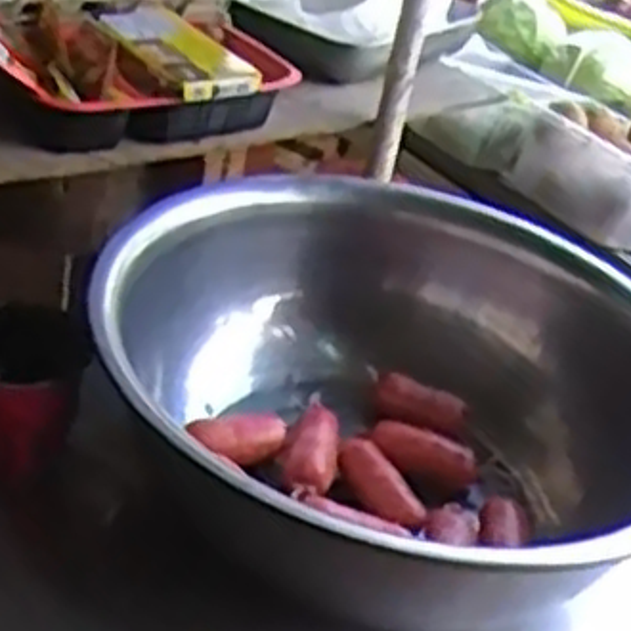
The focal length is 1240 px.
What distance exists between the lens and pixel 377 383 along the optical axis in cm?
88.4

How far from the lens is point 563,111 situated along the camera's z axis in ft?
3.72

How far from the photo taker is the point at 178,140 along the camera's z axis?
2.878 feet

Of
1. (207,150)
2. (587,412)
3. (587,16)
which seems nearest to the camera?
(587,412)

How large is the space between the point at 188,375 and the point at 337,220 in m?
0.16

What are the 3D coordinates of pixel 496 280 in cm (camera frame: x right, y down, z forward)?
(12.3, -2.5, 86.7)

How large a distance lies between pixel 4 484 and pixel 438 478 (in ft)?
0.91

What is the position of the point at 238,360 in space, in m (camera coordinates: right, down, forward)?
(-0.052, 0.030, 0.824)

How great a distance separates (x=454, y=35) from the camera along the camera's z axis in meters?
1.08

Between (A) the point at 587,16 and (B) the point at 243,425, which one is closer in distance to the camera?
(B) the point at 243,425

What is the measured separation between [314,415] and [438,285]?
0.432ft

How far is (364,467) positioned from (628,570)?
167 millimetres

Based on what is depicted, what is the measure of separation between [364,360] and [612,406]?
0.591 feet

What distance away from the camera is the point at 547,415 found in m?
0.78

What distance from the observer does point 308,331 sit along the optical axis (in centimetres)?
87.2

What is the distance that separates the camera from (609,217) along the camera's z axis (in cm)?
108.4

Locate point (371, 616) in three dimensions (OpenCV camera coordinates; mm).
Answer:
(29, 158, 668)

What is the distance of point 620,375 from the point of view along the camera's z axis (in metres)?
0.78

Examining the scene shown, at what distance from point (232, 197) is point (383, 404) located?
180mm

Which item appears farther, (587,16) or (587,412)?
(587,16)

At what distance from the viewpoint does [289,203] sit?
0.86 meters

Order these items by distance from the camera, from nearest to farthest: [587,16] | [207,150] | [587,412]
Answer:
[587,412] < [207,150] < [587,16]
